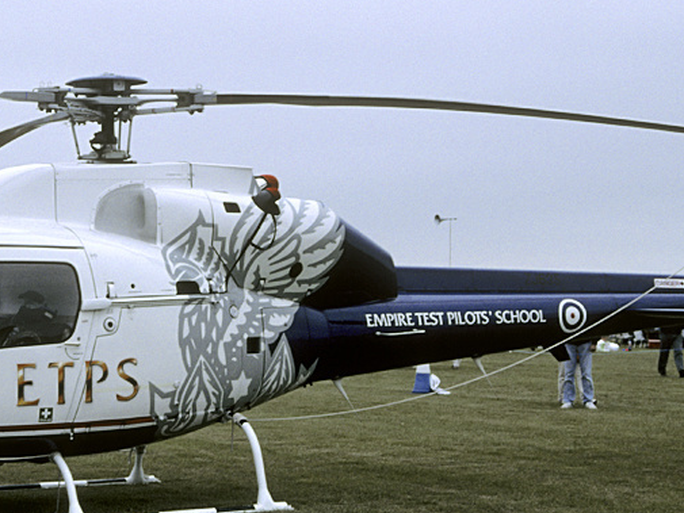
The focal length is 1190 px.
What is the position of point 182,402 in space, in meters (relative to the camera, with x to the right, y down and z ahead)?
(-1.18, 1.08, 8.70)

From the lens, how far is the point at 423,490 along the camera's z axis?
9.99m

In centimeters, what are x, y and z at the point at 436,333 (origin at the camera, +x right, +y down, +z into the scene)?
(80, 66, 1029)

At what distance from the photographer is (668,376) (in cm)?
2619

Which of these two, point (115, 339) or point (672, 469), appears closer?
point (115, 339)

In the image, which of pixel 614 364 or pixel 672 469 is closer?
pixel 672 469

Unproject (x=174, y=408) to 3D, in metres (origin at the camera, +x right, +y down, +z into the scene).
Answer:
(-1.23, 1.12, 8.67)

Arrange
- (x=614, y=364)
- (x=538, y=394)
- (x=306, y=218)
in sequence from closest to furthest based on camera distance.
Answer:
(x=306, y=218), (x=538, y=394), (x=614, y=364)

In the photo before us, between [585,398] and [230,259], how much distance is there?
10.7 m

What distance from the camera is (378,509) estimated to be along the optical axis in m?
8.98

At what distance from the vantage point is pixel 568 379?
1873cm

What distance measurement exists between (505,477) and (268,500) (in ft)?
9.62

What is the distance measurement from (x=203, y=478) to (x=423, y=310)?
2467mm

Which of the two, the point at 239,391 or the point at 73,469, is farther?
the point at 73,469

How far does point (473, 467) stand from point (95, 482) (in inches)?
150

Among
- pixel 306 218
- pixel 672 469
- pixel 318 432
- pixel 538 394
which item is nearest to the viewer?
pixel 306 218

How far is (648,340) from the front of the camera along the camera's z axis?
46.5 meters

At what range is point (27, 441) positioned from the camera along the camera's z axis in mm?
8002

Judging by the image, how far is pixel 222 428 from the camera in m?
15.6

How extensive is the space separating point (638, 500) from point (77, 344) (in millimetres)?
4619

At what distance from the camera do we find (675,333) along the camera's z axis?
2649 centimetres

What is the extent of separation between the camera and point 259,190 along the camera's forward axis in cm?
926

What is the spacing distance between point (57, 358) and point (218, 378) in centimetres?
138
